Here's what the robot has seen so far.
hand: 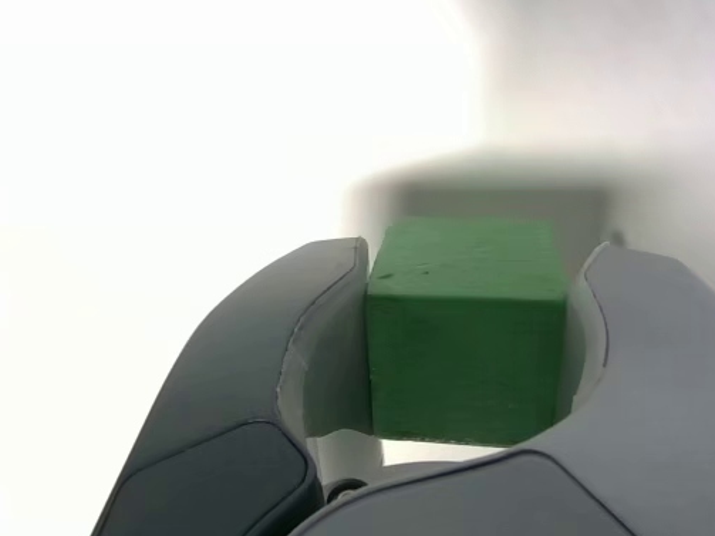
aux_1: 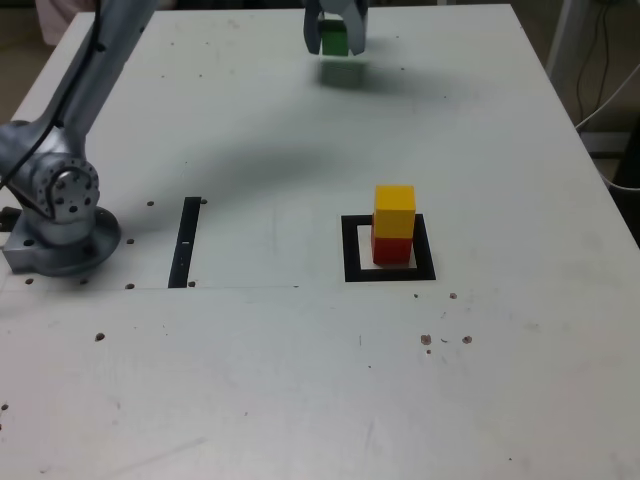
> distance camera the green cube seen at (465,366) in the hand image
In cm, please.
It's about 10.8 centimeters away.
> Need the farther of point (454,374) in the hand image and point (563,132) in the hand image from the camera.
Point (563,132) in the hand image is further.
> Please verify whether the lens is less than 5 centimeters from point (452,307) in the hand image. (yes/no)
no
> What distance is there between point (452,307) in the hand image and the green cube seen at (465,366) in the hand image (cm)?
Best guess: 1.3 centimeters.
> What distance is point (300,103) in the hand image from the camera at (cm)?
16.4 centimeters from the camera.
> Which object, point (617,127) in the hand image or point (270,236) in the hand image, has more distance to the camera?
Point (270,236) in the hand image is further.
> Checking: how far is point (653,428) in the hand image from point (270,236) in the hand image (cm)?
The distance is about 14.0 centimeters.
